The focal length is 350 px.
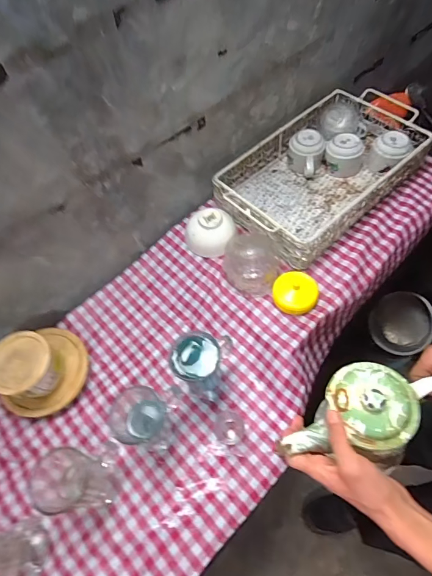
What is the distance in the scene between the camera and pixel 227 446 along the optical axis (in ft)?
1.869

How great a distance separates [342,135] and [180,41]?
1.341 feet

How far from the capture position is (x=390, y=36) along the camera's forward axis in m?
0.899

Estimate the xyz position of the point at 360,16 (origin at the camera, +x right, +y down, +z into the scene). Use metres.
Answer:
(0.316, -0.595, 0.769)

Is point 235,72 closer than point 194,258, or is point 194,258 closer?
point 235,72

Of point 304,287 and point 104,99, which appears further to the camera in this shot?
point 304,287

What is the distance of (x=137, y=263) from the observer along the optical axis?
0.734 metres

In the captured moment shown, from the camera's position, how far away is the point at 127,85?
1.620 feet

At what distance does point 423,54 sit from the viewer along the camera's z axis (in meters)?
1.045

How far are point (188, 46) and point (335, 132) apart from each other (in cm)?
41.9

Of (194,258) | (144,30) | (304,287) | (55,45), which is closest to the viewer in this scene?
(55,45)

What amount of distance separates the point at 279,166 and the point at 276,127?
8.4 cm

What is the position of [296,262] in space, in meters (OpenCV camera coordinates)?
(0.155, -0.049, 0.675)

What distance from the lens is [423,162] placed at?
2.581ft

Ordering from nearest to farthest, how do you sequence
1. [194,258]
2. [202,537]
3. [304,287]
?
1. [202,537]
2. [304,287]
3. [194,258]

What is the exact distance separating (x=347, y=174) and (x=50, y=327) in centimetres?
69.2

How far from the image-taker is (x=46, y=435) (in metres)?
0.582

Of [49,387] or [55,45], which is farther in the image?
[49,387]

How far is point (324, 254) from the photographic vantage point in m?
0.691

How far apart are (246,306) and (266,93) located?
426 millimetres

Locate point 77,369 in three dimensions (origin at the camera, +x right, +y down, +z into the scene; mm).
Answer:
(-243, 143, 616)

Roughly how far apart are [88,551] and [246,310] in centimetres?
44.5

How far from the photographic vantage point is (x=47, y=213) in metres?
0.538
